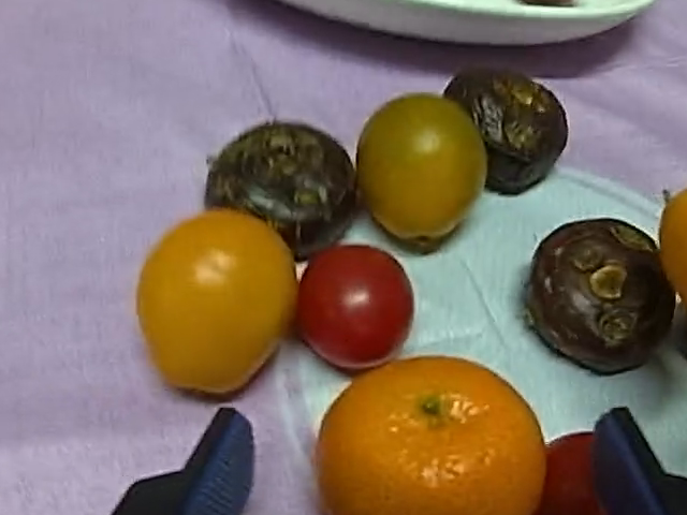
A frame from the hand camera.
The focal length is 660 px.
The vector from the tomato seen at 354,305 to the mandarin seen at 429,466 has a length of 46 millimeters.
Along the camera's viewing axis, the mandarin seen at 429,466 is 108 millimeters out.
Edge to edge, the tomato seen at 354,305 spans 26 millimeters.
